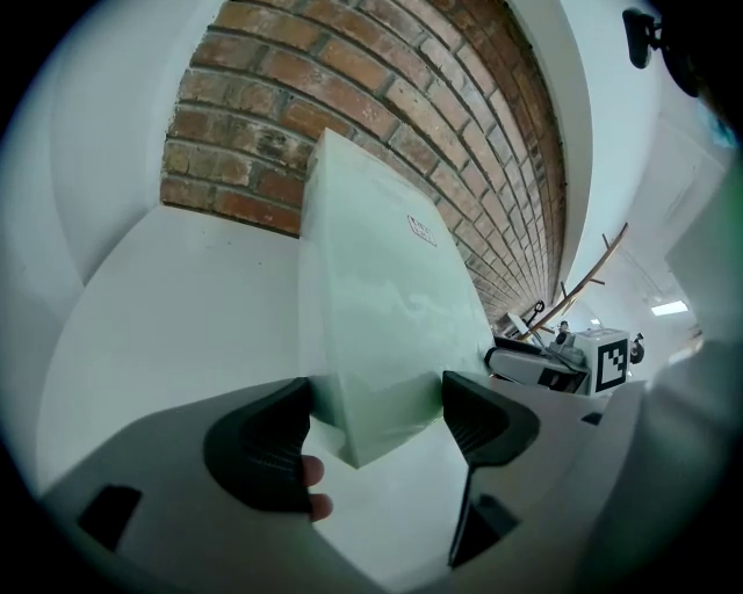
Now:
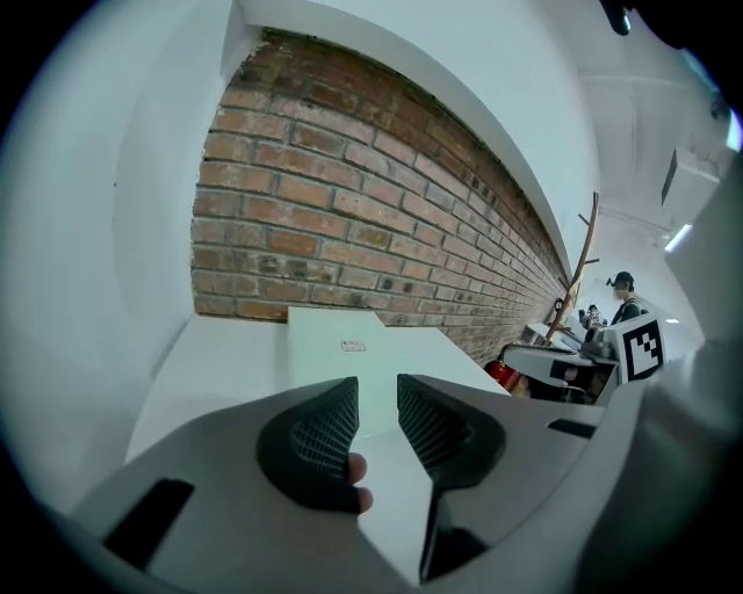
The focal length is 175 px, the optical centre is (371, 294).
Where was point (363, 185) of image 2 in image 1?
[430, 87]
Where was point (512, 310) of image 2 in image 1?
[504, 294]
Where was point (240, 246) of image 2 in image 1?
[242, 111]
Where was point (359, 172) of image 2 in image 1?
[430, 71]
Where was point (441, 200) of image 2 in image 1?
[500, 149]
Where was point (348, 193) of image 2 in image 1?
[410, 88]
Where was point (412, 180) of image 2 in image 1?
[482, 112]
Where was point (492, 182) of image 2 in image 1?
[547, 160]
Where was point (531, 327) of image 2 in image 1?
[510, 317]
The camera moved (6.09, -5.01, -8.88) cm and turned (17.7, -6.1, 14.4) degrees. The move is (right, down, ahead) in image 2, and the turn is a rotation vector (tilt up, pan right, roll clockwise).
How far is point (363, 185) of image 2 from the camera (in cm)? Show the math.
Same point in image 1: (430, 87)
Lens distortion: too large to triangulate
Estimated depth ≈ 37.1 cm
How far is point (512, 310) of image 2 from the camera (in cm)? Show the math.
Same point in image 1: (504, 294)
Lens distortion: too large to triangulate
Estimated depth ≈ 100.7 cm
